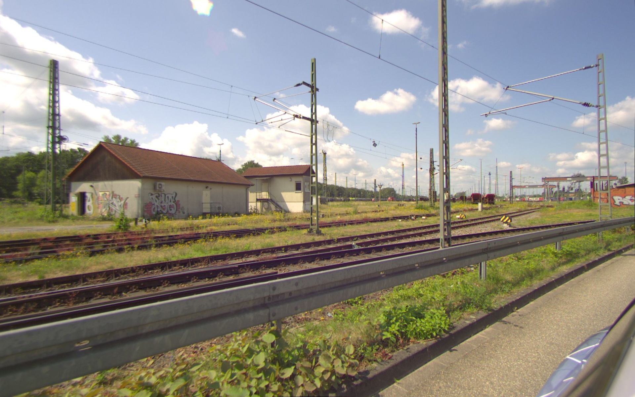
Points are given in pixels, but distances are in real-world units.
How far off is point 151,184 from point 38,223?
795 cm

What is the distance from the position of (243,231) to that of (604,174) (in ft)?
55.4

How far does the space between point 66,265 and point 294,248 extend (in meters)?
6.67

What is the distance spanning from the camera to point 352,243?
1177cm

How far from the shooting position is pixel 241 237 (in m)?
14.6

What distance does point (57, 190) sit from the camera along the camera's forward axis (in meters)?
26.3

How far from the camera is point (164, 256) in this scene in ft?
32.5

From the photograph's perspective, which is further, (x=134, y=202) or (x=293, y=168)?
(x=293, y=168)

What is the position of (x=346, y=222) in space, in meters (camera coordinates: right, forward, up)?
(2.33, 23.30, -1.91)

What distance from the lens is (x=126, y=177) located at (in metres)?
27.3

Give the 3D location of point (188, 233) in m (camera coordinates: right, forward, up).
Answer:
(-6.24, 16.38, -1.86)

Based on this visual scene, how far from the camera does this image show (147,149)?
32.5 metres

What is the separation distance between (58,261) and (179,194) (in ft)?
75.0

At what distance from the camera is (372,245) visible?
1117 centimetres

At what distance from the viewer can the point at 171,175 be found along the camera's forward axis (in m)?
29.1

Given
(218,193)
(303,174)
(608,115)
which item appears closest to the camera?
(608,115)

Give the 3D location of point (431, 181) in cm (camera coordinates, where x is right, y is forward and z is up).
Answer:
(1751, 4847, 191)

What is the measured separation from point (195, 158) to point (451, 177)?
34.4 m

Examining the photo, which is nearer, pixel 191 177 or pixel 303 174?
pixel 191 177

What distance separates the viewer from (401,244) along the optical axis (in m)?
12.1

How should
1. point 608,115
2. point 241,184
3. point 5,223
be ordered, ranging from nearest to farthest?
point 608,115
point 5,223
point 241,184

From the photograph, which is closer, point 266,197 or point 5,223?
point 5,223

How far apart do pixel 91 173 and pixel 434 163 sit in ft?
140
